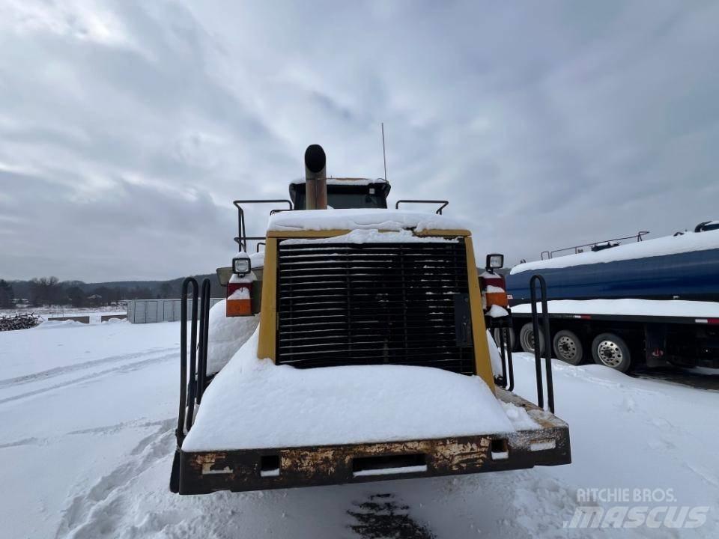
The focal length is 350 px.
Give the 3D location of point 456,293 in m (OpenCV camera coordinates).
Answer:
(0.71, 0.17, 2.54)

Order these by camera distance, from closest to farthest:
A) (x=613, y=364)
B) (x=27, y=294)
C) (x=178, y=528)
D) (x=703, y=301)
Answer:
(x=178, y=528)
(x=703, y=301)
(x=613, y=364)
(x=27, y=294)

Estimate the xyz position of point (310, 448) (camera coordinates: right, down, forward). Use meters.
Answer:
(-0.26, 0.94, 1.82)

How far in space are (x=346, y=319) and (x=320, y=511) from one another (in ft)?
4.74

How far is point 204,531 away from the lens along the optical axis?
2.30 meters

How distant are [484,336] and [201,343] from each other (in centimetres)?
205

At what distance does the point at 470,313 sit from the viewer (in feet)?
8.30

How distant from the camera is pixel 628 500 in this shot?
260 centimetres

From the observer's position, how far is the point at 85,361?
29.5 ft

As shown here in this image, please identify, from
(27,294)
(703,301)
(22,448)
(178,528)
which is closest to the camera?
(178,528)

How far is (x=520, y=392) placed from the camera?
16.8ft

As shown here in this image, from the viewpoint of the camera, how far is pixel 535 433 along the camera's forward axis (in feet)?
6.48

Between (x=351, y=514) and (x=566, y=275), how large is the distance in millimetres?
7726

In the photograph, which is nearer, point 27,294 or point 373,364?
point 373,364

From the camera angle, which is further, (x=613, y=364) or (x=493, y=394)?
(x=613, y=364)

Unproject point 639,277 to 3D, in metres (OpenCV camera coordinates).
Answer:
(5.34, 0.15, 6.61)

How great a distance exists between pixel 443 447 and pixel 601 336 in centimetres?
690

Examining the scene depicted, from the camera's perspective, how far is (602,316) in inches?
272

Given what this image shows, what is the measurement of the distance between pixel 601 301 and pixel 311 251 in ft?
23.8

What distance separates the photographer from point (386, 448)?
1.87 metres

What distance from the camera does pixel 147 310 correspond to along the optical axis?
92.0 feet

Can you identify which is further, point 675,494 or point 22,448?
point 22,448

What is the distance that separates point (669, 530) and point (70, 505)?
4.21 m
